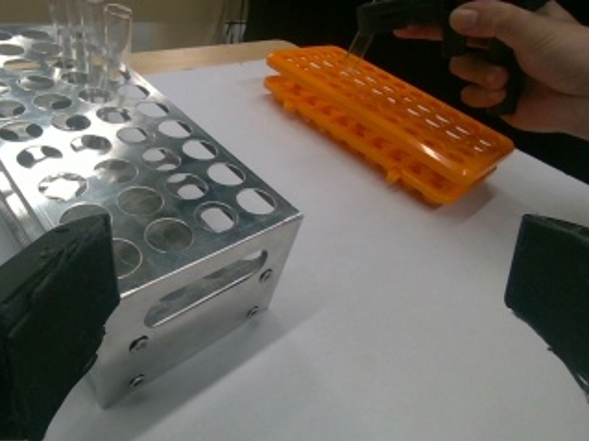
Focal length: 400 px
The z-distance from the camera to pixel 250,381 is 20 centimeters.
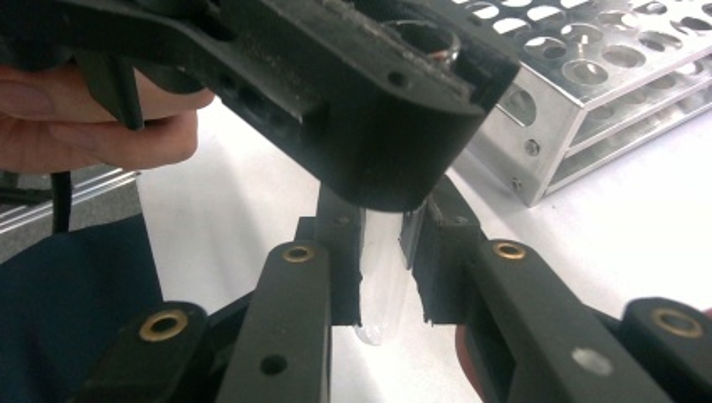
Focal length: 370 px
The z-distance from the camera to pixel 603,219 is 20 centimeters.
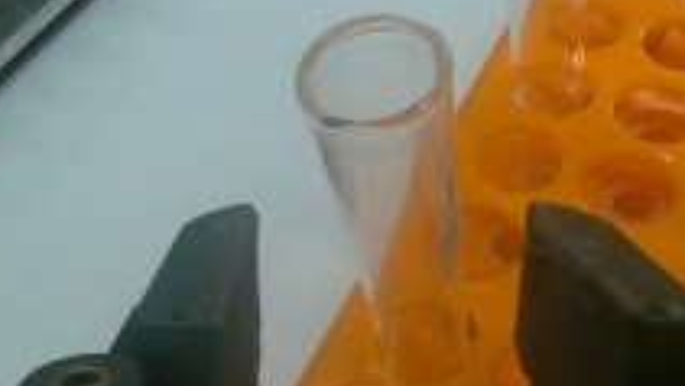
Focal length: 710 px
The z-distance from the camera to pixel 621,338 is 7 centimeters.
